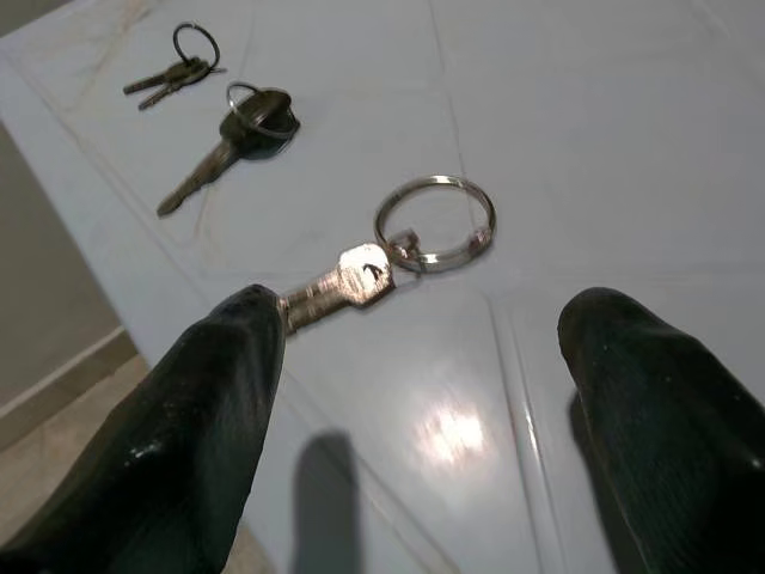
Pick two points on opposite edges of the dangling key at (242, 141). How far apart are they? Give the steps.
Real span ≈ 7.6 cm
Endpoints: (158, 214), (291, 100)
Span in the image = sqrt((291 - 158)^2 + (214 - 100)^2) = 175 px
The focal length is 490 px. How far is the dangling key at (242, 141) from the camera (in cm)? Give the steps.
Depth = focal length * real span / span in the image = 490 * 7.6 / 175 = 21.3 cm
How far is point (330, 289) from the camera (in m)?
0.162
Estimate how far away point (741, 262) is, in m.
0.139
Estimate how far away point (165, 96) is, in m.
0.273
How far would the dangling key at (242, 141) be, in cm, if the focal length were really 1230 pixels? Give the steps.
Depth = focal length * real span / span in the image = 1230 * 7.6 / 175 = 53.4 cm
